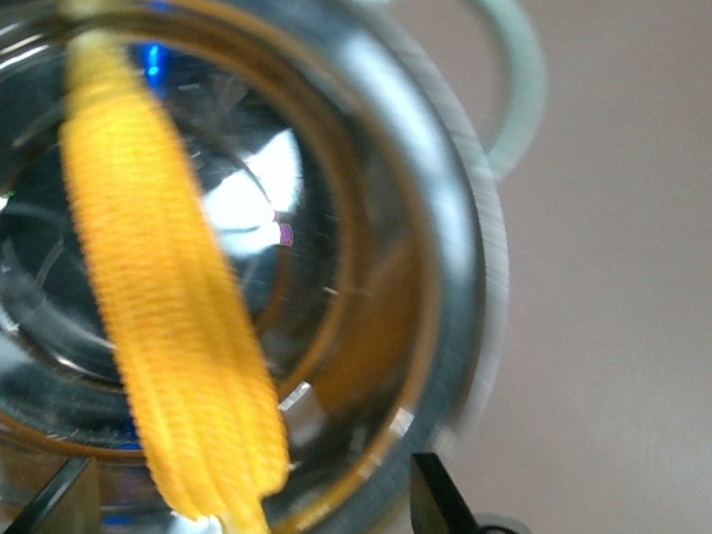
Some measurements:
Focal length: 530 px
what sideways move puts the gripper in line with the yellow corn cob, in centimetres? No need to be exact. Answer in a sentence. The TCP must translate sideways to align with the yellow corn cob, by 3 centimetres to the left.
